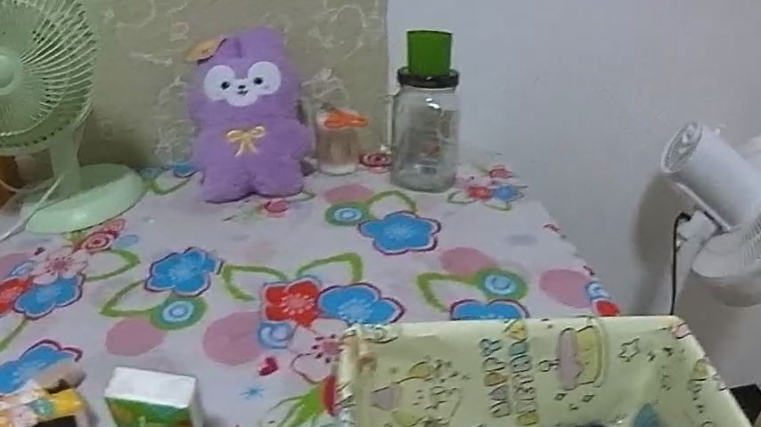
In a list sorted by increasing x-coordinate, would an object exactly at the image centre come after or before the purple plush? after
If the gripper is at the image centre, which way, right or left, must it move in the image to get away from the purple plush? right
